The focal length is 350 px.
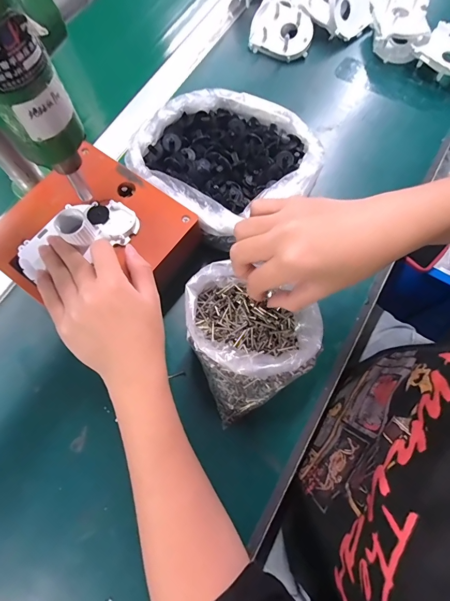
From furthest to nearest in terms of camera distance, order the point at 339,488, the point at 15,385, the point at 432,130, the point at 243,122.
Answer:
1. the point at 432,130
2. the point at 243,122
3. the point at 15,385
4. the point at 339,488

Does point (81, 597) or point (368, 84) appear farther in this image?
point (368, 84)

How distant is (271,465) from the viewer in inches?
12.91

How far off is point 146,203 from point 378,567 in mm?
323

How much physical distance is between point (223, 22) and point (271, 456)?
588mm

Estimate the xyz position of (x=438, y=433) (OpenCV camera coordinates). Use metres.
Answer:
(0.132, 0.083, 0.214)

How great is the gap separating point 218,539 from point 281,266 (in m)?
0.21

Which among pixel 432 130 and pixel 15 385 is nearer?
pixel 15 385

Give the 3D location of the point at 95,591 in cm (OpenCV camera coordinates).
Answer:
(-11.0, 24.7, 29.3)

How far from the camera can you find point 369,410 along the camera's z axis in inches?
12.35

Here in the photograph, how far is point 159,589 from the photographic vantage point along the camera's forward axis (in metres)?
0.24

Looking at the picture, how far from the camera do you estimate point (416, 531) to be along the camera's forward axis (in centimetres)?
19.2

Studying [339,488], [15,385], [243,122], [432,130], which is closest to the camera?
[339,488]

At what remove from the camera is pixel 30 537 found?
30.5cm

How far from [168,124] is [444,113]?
359 millimetres

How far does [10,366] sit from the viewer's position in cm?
35.4

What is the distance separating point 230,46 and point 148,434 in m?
0.53

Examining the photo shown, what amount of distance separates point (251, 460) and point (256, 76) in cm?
48.5

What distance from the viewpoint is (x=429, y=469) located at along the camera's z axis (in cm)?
20.7

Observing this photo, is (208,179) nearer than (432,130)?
Yes

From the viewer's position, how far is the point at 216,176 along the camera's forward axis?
14.99 inches

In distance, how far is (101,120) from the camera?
1037 mm

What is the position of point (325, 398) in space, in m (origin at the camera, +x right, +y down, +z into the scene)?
(0.099, 0.097, 0.342)
